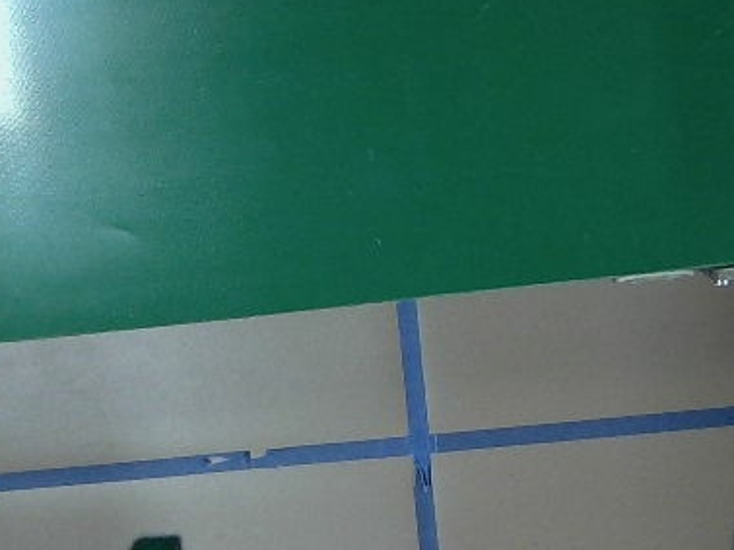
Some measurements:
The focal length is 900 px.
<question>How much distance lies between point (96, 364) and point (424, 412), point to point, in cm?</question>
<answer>16.9 cm</answer>
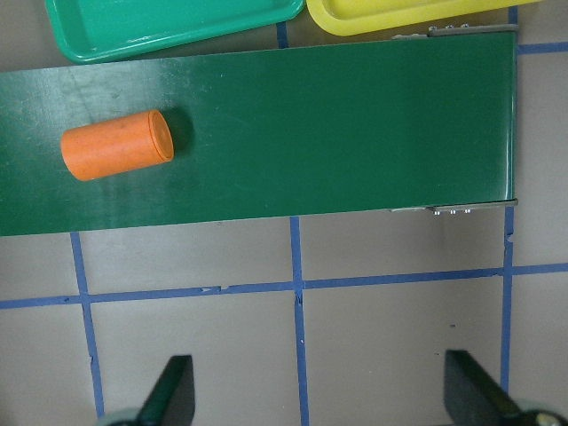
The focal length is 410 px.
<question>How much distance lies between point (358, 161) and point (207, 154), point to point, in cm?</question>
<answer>13.9 cm</answer>
